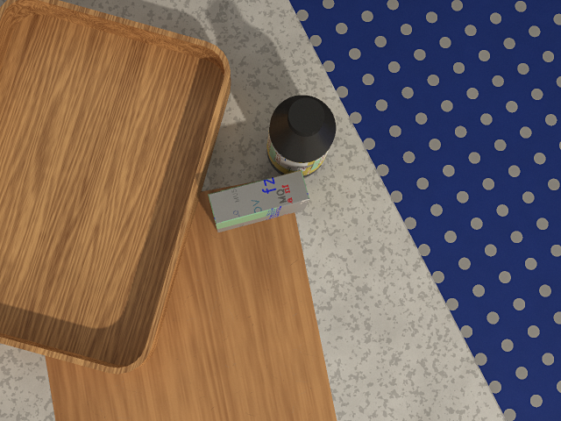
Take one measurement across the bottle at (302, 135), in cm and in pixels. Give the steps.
Physical size ≈ 5.5 cm
Opposite edges: (269, 130), (332, 140)
Size in pixels = √((332 - 269)² + (140 - 130)²) = 64 px
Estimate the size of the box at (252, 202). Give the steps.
Physical size ≈ 8.5 cm
Opposite edges: (213, 213), (306, 188)
Size in pixels = √((306 - 213)² + (213 - 188)²) = 96 px
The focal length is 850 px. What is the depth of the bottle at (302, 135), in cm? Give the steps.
Depth = focal length · physical size / size in pixels = 850 · 5.5 / 64 = 73.0 cm
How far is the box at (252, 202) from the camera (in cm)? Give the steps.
Depth = focal length · physical size / size in pixels = 850 · 8.5 / 96 = 75.3 cm
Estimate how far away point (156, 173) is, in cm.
82.1
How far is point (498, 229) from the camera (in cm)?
149.9
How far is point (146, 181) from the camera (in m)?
0.819
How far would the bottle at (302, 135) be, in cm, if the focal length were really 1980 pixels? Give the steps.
Depth = focal length · physical size / size in pixels = 1980 · 5.5 / 64 = 170.2 cm
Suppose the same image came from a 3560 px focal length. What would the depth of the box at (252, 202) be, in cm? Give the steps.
Depth = focal length · physical size / size in pixels = 3560 · 8.5 / 96 = 315.2 cm
